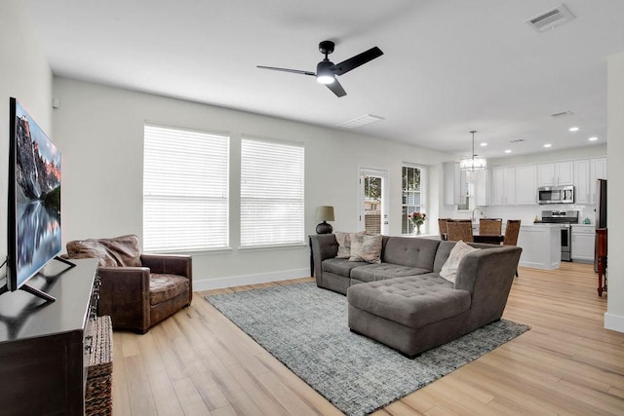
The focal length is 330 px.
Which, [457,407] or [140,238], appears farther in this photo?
[140,238]

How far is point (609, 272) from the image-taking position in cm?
325

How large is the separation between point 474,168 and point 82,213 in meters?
6.31

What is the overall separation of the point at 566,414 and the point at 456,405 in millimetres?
593

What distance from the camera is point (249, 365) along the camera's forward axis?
244cm

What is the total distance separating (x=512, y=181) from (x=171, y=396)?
30.0 ft

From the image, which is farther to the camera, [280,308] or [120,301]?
[280,308]

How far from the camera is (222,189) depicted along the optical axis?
4.85 meters

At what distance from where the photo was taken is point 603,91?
405 centimetres

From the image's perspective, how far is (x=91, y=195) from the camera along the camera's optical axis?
3.88 m

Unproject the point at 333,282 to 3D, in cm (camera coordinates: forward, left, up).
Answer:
(449, -30, -101)

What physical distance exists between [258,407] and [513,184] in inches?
348

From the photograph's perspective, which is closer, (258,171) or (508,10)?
(508,10)

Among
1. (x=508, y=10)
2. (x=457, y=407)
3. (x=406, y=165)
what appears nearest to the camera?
(x=457, y=407)

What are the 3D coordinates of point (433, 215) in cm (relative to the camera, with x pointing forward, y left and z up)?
(804, -296, -19)

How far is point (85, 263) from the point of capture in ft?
8.18

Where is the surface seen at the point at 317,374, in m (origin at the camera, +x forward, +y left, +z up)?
(2.28, -0.04, -1.15)

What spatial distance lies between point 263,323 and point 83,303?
6.73 feet

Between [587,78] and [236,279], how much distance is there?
5.01 m

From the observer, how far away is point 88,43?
2965 mm

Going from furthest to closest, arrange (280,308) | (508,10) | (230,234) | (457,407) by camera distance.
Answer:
1. (230,234)
2. (280,308)
3. (508,10)
4. (457,407)

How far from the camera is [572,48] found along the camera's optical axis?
2986 millimetres

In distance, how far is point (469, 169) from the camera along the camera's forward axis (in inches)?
253
